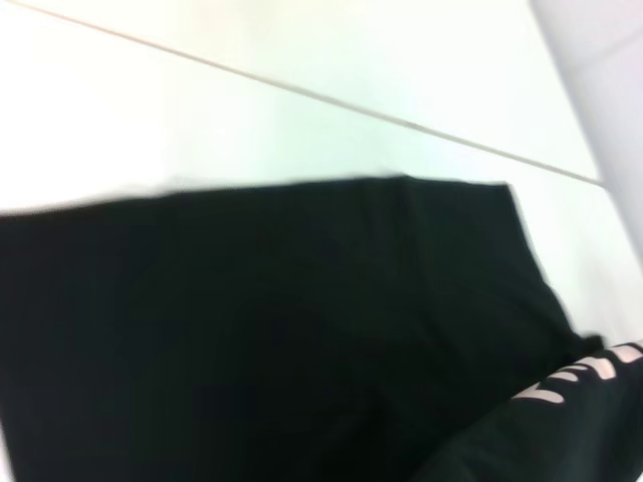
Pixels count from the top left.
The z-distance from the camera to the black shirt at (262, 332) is 34cm.
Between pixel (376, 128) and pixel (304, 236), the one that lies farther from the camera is pixel (376, 128).
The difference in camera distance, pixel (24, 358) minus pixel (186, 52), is -14cm.
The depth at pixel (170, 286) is 31cm.
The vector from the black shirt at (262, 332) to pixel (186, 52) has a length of 18cm.
